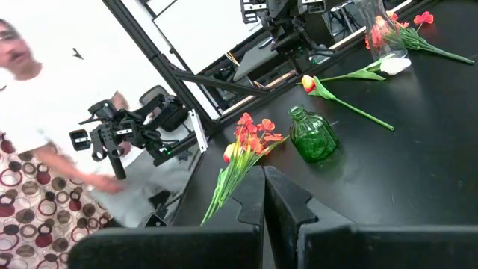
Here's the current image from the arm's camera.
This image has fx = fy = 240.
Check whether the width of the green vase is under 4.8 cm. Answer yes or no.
No
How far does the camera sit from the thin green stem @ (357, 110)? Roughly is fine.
42 cm, roughly.
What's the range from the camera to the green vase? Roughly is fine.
About 36 cm from the camera.
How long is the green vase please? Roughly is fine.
Around 9 cm long.
